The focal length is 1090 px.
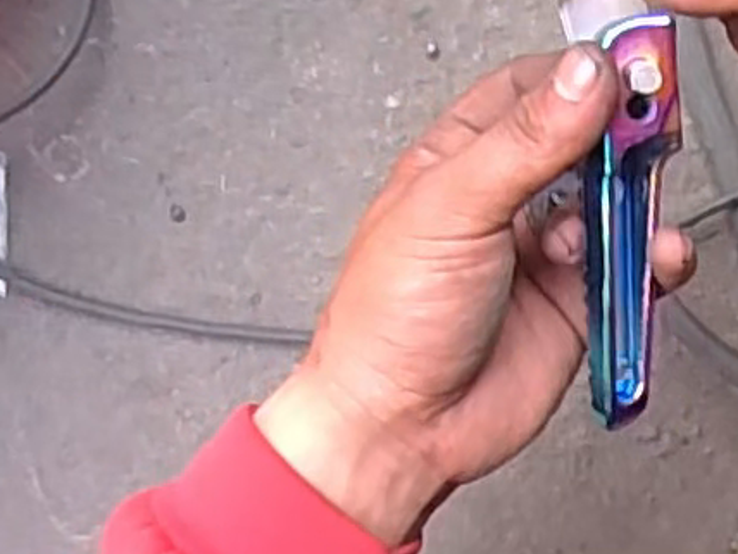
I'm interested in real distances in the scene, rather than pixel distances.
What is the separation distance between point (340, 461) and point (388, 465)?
0.041 ft

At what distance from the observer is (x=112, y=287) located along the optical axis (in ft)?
1.745

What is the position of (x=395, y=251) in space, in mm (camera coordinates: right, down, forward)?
(7, -7, 271)

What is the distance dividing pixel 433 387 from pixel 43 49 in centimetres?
32.3

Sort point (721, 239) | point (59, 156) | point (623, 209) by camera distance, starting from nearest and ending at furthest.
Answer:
1. point (623, 209)
2. point (721, 239)
3. point (59, 156)

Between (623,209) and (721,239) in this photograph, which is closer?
(623,209)

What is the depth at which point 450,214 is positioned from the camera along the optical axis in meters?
0.267

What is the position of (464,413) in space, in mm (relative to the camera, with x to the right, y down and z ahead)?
(25, 35, 288)

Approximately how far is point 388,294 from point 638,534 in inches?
11.24

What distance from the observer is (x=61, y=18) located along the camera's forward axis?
515mm

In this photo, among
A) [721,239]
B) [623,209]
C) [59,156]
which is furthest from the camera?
[59,156]

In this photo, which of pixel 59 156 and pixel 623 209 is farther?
pixel 59 156

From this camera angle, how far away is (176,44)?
511 millimetres

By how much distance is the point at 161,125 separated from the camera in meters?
0.518

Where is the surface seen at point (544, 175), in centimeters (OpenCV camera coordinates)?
(4.3, -2.5, 26.2)

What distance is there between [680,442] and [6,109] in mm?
349

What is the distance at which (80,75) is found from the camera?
51.3cm

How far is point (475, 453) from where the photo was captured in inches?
11.43

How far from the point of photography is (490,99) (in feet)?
0.995

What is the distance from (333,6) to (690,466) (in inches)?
10.58

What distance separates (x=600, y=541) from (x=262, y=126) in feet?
0.812

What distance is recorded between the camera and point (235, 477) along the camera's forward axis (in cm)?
29.1
